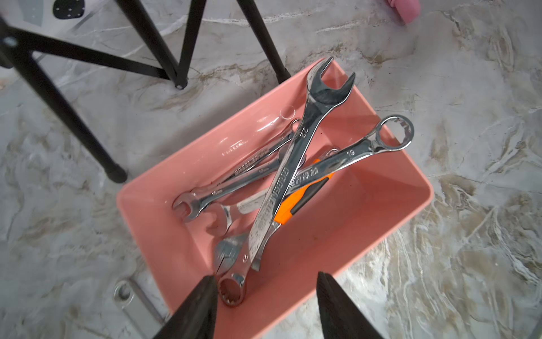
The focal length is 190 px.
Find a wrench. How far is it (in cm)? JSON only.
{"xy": [324, 98], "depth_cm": 17.7}
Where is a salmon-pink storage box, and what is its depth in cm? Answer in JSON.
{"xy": [375, 194], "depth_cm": 22.8}
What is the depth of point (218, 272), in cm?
21.4
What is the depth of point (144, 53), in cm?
28.2
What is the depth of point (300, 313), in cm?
22.1
